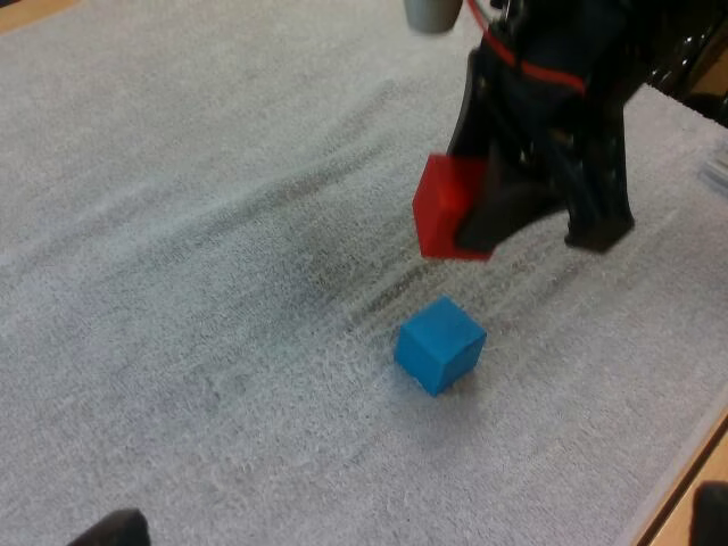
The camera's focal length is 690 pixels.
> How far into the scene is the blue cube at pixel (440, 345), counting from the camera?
approximately 44.6 cm
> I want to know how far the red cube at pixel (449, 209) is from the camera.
approximately 35.7 cm
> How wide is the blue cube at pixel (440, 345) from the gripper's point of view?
approximately 5.8 cm
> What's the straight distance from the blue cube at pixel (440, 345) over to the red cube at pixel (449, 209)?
approximately 11.8 cm
